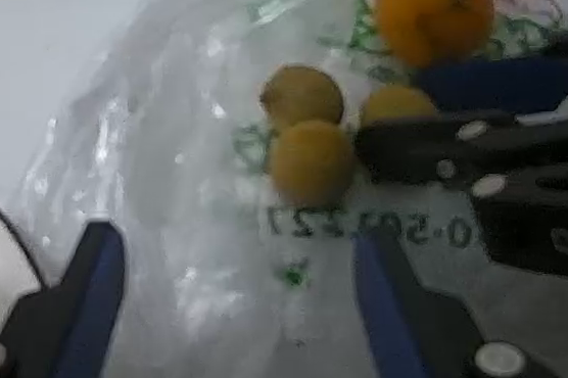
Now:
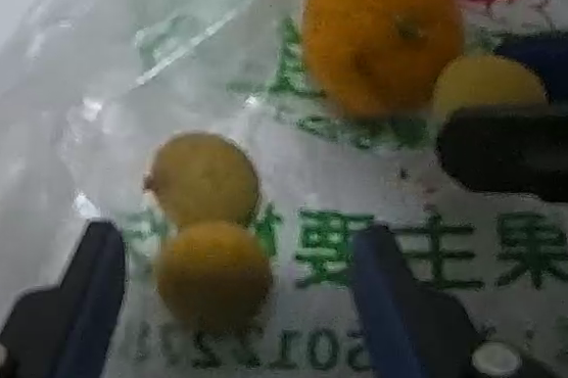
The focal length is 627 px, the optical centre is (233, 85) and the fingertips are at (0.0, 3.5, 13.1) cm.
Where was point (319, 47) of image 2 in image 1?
[386, 17]
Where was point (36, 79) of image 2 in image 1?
[175, 21]
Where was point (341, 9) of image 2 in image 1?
out of view
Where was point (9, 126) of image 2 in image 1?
[156, 55]
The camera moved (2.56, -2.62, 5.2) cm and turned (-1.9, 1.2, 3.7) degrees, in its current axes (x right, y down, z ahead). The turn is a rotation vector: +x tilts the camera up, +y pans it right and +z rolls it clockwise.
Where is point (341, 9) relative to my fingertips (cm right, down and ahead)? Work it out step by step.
In image 1: out of view, so can't triangulate
Depth ≈ 15.5 cm
Right of the camera = (x − centre x) × depth / focal length = (341 − 233) × 15.5 / 627 = 2.7 cm
Down from the camera = (y − centre y) × depth / focal length = (9 − 85) × 15.5 / 627 = -1.9 cm
From the fingertips = (right, down, depth) − fingertips = (2.7, -1.9, 15.5) − (0.0, 3.5, 13.1) = (2.7, -5.4, 2.4) cm
Between the fingers? no
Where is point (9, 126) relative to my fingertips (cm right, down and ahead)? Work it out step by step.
In image 1: (156, 55)
Lens distortion: too large to triangulate
Depth ≈ 13.9 cm
Right of the camera ≈ -5.2 cm
Down from the camera ≈ 0.9 cm
From the fingertips = (right, down, depth) − fingertips = (-5.2, 0.9, 13.9) − (0.0, 3.5, 13.1) = (-5.2, -2.6, 0.8) cm
Between the fingers? no
